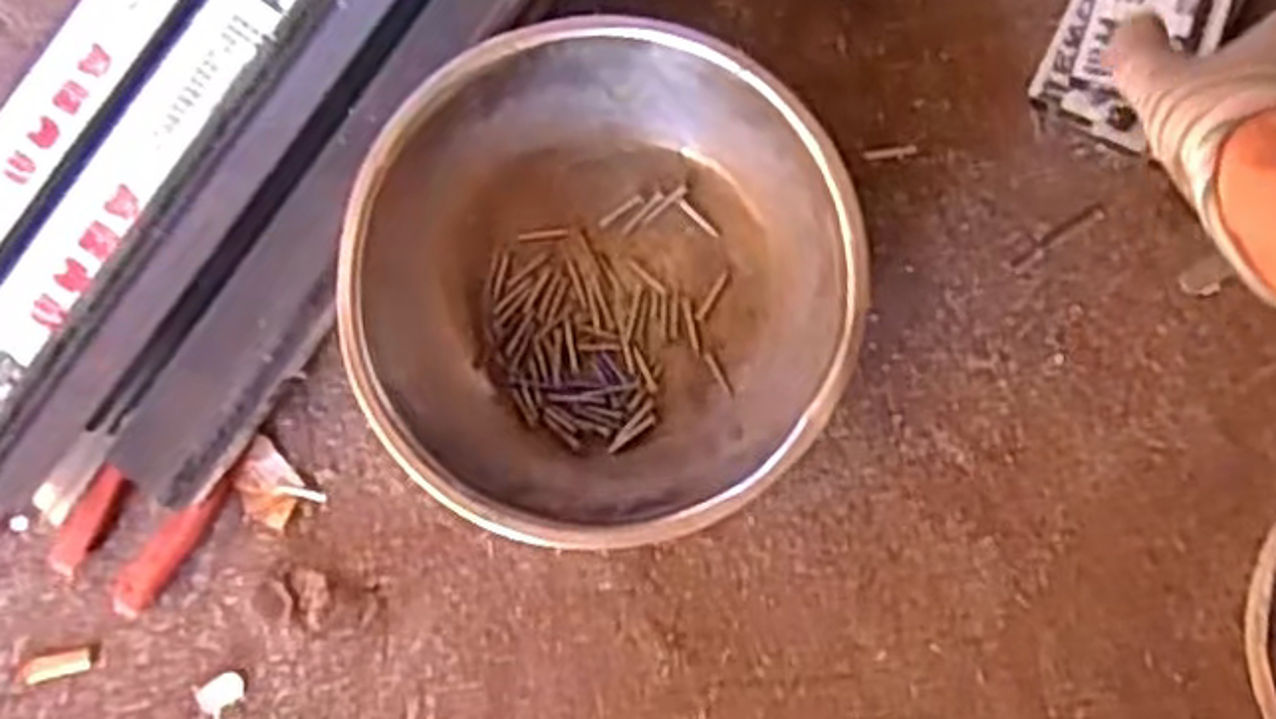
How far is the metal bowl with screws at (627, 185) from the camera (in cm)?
60.1
